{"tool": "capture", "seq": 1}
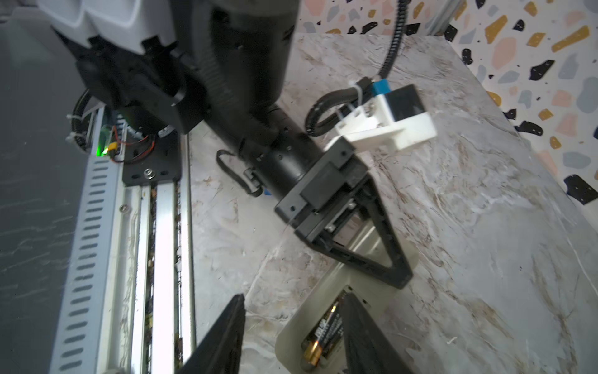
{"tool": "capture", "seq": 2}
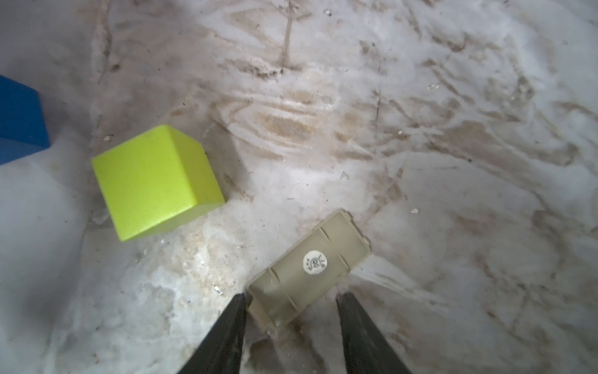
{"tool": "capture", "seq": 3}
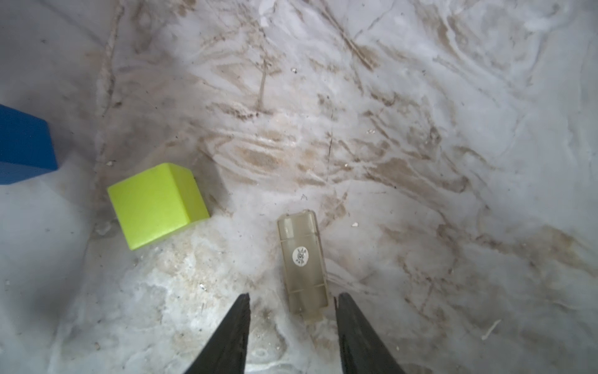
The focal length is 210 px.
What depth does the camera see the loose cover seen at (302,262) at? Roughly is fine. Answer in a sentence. The distance from the camera to the loose cover seen at (302,262) is 131 millimeters.
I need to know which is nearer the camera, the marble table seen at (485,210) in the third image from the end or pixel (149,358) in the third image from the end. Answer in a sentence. Looking at the marble table seen at (485,210) in the third image from the end and pixel (149,358) in the third image from the end, what sits nearer the lens is pixel (149,358) in the third image from the end.
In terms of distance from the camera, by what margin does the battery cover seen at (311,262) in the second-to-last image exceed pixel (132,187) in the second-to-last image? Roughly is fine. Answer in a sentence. Relative to pixel (132,187) in the second-to-last image, the battery cover seen at (311,262) in the second-to-last image is further back by 26 millimeters.
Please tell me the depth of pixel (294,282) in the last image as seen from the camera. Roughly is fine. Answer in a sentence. The distance between the camera and pixel (294,282) in the last image comes out to 129 millimeters.
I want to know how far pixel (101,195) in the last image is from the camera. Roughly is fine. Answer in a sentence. Along the camera's viewing axis, pixel (101,195) in the last image is 125 millimeters out.
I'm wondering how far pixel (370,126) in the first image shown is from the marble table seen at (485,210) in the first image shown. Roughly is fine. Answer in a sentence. The distance from the marble table seen at (485,210) in the first image shown to pixel (370,126) in the first image shown is 351 millimeters.
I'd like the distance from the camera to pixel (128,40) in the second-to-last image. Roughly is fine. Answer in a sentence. Pixel (128,40) in the second-to-last image appears at a camera distance of 108 millimeters.
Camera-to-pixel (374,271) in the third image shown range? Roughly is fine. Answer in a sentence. Pixel (374,271) in the third image shown appears at a camera distance of 134 millimeters.
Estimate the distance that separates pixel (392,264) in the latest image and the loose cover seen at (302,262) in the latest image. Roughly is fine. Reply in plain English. Straight-line distance, pixel (392,264) in the latest image to the loose cover seen at (302,262) in the latest image: 58 millimeters.
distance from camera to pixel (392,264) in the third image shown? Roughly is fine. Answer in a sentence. Measured from the camera, pixel (392,264) in the third image shown is 136 millimeters away.
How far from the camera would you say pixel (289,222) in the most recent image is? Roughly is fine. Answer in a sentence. Pixel (289,222) in the most recent image sits 132 millimeters from the camera.
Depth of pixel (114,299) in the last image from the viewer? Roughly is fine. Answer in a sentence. Relative to the camera, pixel (114,299) in the last image sits at a depth of 121 millimeters.
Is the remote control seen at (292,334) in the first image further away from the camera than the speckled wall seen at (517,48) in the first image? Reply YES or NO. NO
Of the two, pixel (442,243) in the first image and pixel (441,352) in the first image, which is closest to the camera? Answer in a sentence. Of pixel (441,352) in the first image and pixel (442,243) in the first image, the one nearer the lens is pixel (441,352) in the first image.
